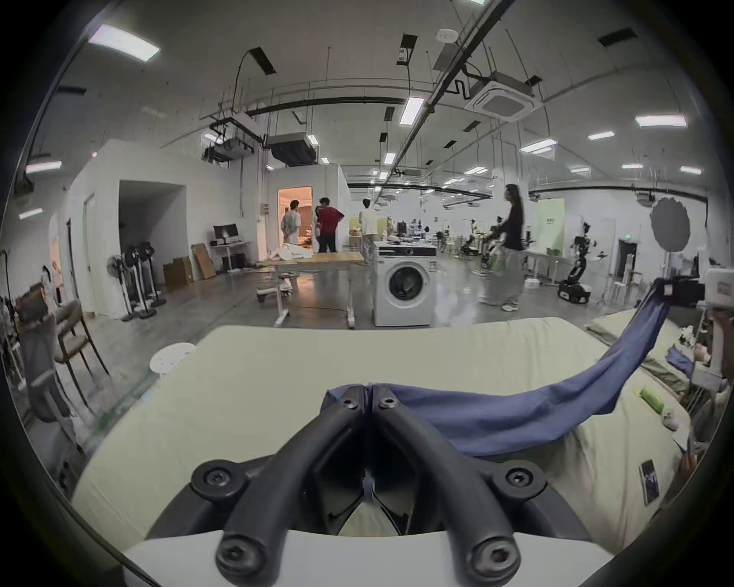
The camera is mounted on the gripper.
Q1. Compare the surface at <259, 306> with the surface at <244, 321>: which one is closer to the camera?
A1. the surface at <244, 321>

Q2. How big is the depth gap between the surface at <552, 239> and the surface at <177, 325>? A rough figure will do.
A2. 182cm

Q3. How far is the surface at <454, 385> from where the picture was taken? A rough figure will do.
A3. 60cm

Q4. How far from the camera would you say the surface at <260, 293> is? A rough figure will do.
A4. 294cm

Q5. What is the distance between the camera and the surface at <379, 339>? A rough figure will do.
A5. 90cm

